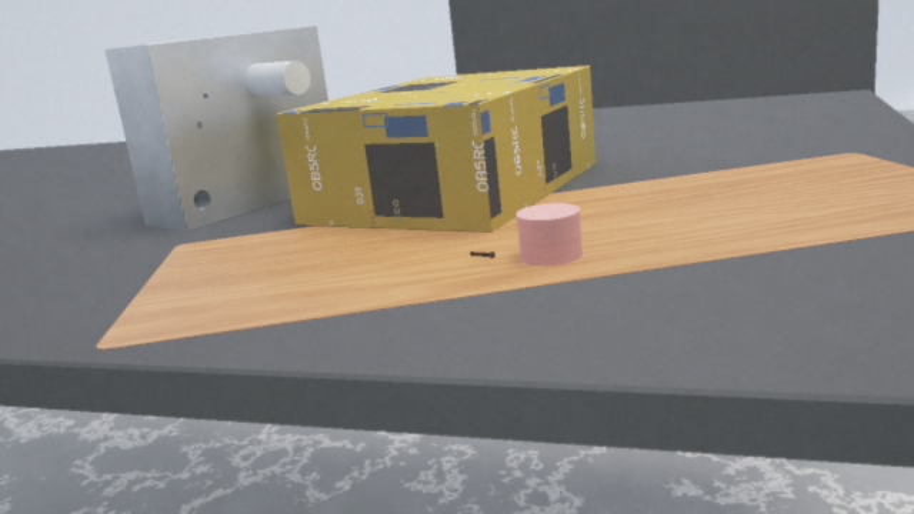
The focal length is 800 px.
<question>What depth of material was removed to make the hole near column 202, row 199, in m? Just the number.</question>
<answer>0.022</answer>
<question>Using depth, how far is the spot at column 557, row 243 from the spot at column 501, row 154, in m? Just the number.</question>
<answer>0.120</answer>
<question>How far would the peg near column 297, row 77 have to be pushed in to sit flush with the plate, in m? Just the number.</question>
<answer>0.055</answer>
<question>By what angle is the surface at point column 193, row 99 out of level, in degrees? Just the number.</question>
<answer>90</answer>
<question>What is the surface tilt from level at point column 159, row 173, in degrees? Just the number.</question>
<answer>90</answer>
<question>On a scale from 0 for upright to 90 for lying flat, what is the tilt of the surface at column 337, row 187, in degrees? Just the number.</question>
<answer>0</answer>
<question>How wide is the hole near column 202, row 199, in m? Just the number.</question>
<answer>0.016</answer>
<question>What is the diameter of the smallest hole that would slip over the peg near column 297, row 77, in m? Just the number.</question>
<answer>0.028</answer>
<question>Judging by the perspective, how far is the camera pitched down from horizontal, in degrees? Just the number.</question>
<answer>17</answer>
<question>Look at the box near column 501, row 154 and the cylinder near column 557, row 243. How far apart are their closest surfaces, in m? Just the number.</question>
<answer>0.057</answer>
